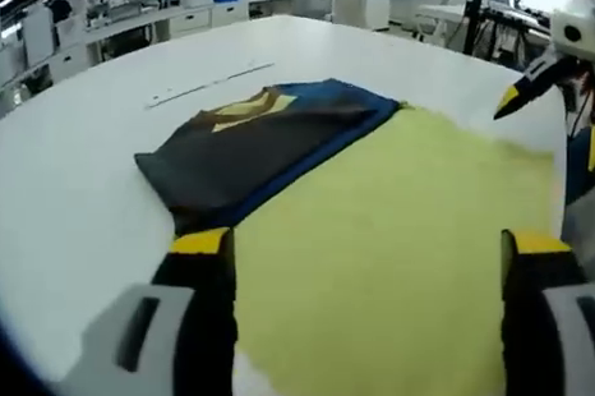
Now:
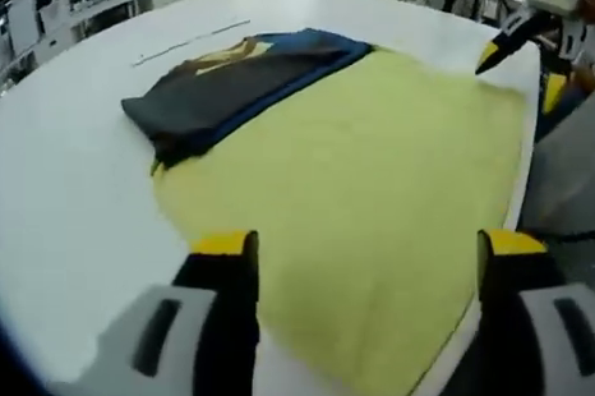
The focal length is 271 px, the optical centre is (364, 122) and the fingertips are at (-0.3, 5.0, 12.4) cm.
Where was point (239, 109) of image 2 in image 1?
[261, 183]
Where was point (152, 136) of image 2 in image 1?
[171, 207]
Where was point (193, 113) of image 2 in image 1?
[212, 183]
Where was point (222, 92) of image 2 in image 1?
[242, 159]
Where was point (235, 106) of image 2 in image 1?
[256, 179]
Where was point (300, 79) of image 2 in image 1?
[326, 146]
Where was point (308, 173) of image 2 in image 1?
[338, 263]
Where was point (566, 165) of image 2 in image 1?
out of view
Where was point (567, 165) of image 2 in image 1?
out of view
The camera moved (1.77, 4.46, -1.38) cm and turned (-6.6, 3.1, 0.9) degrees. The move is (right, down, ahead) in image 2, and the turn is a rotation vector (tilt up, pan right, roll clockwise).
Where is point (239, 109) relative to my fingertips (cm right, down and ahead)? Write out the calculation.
In image 1: (261, 183)
Lens distortion: too large to triangulate
Depth ≈ 25.4 cm
Right of the camera ≈ -12.7 cm
Down from the camera ≈ -1.3 cm
From the fingertips = (right, down, depth) - fingertips = (-12.7, -1.3, 25.4) - (-0.3, 5.0, 12.4) = (-12.4, -6.3, 13.0) cm
Would closing now pinch that exact spot? no
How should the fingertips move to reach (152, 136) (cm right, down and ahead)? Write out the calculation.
In image 1: (171, 207)
Lens distortion: too large to triangulate
Depth ≈ 19.9 cm
Right of the camera ≈ -20.2 cm
Down from the camera ≈ 1.3 cm
From the fingertips = (right, down, depth) - fingertips = (-20.2, 1.3, 19.9) - (-0.3, 5.0, 12.4) = (-19.9, -3.7, 7.5) cm
Would closing now pinch that exact spot? no
